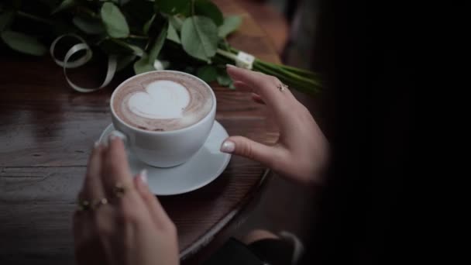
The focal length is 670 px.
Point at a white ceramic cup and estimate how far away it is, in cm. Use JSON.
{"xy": [166, 139], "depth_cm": 65.6}
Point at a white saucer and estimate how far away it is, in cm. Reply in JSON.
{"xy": [186, 170], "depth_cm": 69.7}
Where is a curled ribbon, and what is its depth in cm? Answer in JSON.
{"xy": [81, 62], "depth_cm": 84.1}
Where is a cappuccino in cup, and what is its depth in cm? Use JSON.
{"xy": [163, 115], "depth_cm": 67.2}
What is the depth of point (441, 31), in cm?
44.4
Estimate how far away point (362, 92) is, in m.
0.469
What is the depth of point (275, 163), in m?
0.671
